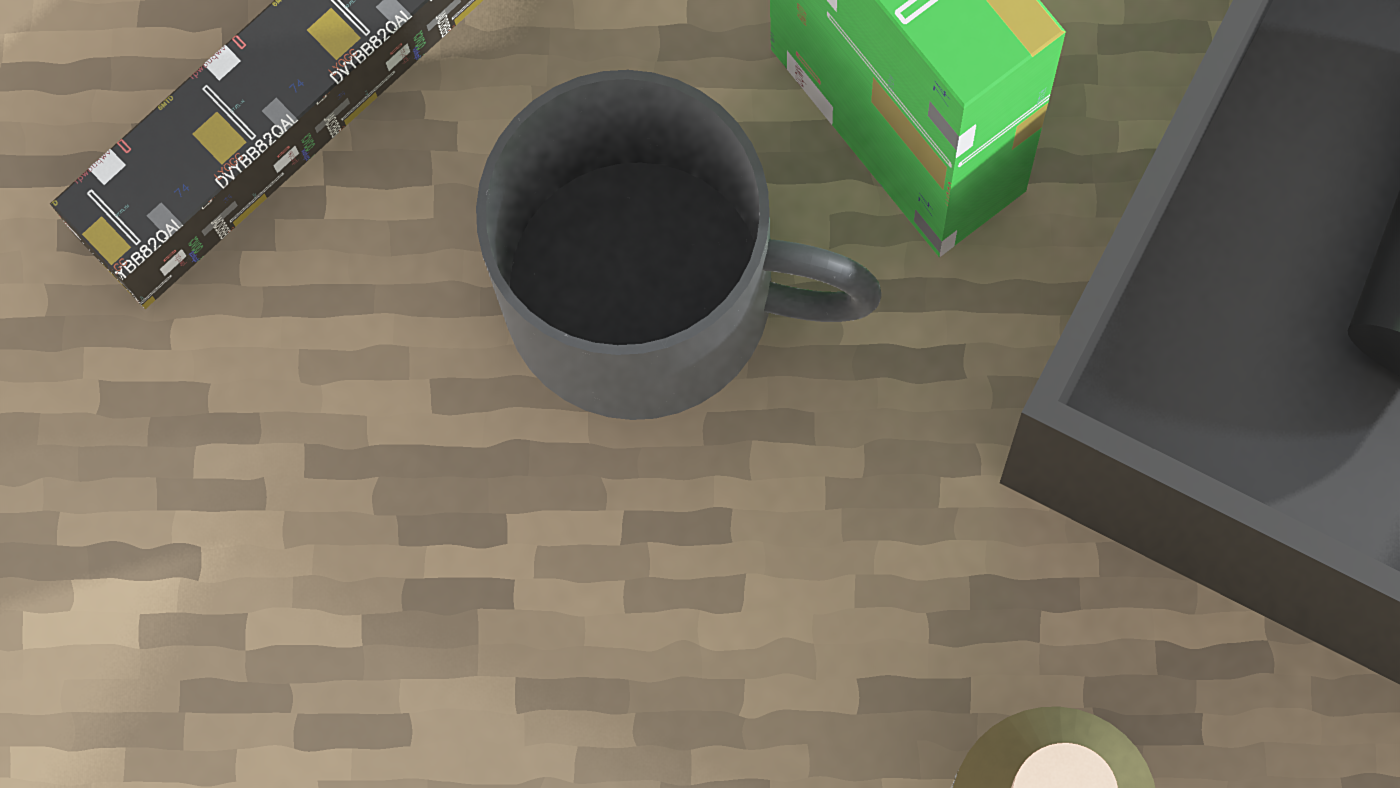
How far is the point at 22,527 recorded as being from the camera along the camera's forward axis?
121.9 centimetres

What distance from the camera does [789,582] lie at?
3.968ft

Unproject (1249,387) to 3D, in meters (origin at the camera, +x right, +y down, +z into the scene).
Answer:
(0.181, -0.002, 1.216)

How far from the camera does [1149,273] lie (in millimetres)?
1224

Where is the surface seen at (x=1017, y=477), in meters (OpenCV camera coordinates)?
(0.102, 0.027, 1.191)

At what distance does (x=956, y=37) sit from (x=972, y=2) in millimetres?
11

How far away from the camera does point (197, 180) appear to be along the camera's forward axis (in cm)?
119.5

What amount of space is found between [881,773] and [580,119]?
9.15 inches

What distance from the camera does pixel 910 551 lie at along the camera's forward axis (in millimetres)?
1210

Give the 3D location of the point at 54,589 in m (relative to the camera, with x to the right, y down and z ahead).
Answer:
(-0.212, 0.064, 1.215)

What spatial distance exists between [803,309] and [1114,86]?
137mm

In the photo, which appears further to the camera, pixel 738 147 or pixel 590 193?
pixel 590 193

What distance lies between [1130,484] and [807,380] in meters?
0.146

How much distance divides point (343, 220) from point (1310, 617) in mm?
345

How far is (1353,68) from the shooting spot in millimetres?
1236

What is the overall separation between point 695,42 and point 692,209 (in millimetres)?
59

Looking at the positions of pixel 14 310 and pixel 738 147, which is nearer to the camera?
pixel 738 147

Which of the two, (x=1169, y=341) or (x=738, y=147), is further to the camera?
(x=1169, y=341)

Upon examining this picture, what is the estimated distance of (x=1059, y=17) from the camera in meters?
1.245

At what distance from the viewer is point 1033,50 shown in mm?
1054

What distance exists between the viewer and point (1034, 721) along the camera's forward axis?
3.578ft
